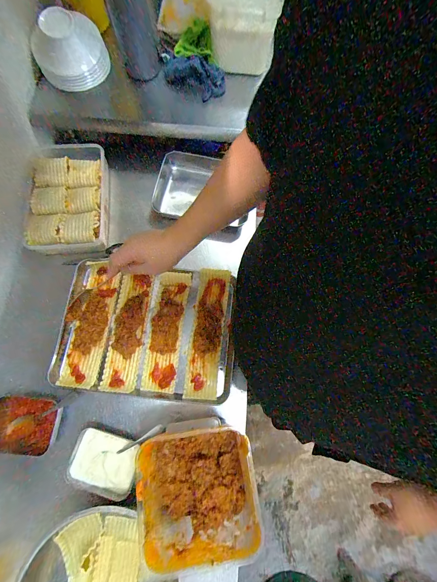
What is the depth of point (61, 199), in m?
0.643
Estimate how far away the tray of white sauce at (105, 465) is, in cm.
55.1
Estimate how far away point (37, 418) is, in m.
0.539
